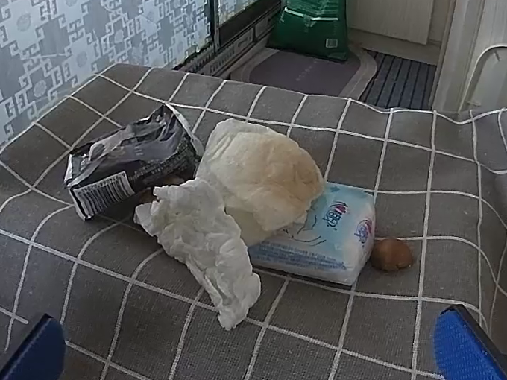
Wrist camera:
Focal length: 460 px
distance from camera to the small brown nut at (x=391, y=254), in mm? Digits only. 216
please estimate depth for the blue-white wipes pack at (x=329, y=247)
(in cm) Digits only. 20.9
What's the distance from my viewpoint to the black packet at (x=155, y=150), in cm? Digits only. 23.7
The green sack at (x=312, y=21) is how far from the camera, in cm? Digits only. 137.7
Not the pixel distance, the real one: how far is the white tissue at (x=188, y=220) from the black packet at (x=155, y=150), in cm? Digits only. 5.5
